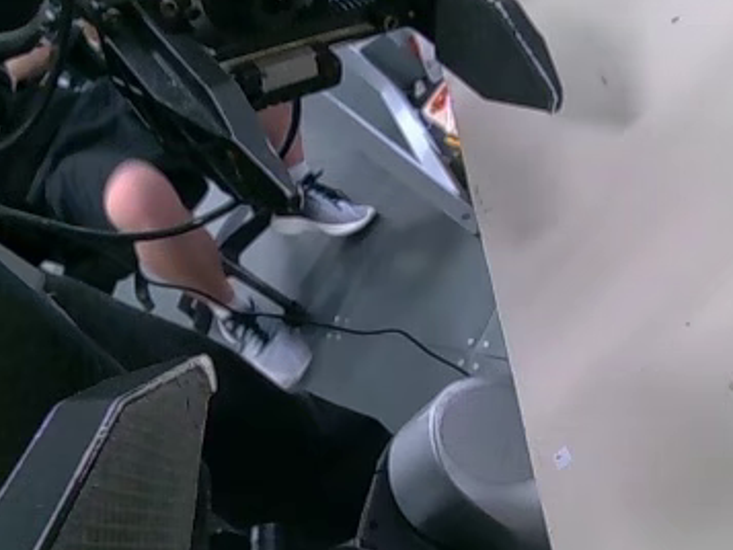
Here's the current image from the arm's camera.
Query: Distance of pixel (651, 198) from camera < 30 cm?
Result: yes
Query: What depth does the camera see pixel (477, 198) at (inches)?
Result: 9.8 in
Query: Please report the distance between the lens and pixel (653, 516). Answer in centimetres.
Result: 14.9 cm
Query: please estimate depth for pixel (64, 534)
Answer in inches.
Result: 2.6 in
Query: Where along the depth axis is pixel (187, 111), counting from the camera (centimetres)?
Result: 19.0 cm
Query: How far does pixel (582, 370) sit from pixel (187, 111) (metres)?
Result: 0.108 m
